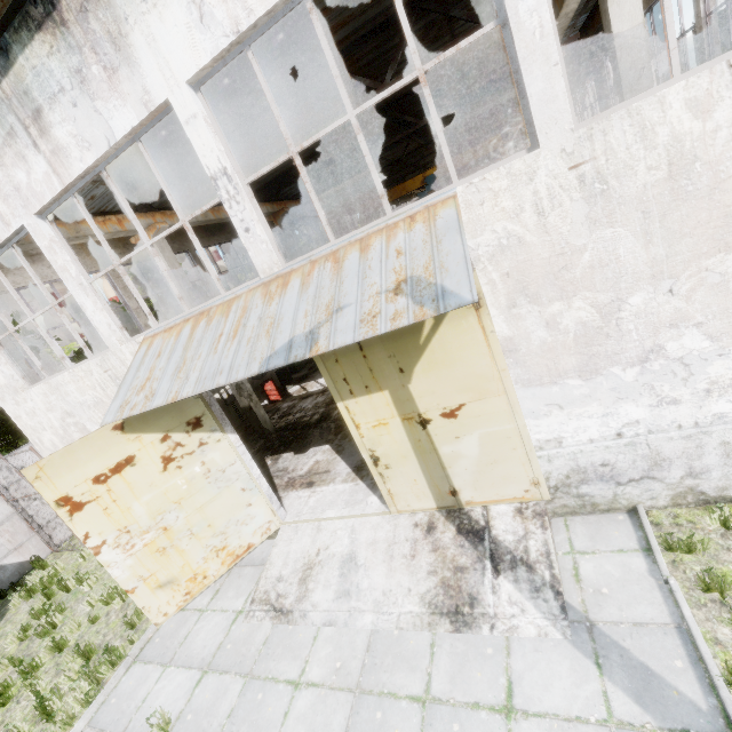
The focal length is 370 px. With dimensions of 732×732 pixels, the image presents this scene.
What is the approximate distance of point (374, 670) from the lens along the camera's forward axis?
512 cm

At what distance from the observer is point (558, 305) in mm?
4691

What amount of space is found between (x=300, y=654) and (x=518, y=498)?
14.1 ft

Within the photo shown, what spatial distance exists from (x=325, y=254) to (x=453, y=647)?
5.68 metres

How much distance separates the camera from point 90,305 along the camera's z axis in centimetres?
709

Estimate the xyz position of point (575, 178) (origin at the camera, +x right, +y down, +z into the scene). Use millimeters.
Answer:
(2339, -2084, 4078)

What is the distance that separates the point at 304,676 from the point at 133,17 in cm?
933

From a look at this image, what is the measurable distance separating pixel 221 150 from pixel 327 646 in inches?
298

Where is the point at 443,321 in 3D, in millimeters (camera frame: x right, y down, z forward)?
(1098, -626, 5203)

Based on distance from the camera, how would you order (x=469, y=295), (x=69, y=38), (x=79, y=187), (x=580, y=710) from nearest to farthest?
1. (x=469, y=295)
2. (x=580, y=710)
3. (x=69, y=38)
4. (x=79, y=187)

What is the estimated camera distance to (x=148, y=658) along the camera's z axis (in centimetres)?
700

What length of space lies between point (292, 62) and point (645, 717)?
13868 millimetres

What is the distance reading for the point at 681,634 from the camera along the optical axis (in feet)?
13.5

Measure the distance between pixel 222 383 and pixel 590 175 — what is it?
4.96 m

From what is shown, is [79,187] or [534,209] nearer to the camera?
[534,209]

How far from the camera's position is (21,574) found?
12.3 meters

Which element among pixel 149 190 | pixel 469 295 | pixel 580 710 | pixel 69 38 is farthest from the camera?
pixel 149 190

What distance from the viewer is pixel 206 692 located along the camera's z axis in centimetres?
587

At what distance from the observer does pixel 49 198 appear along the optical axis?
20.6 feet

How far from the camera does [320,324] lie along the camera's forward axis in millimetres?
4348

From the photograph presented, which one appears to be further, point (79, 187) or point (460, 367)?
point (79, 187)

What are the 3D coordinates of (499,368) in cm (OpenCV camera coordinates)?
(192, 4, 526)
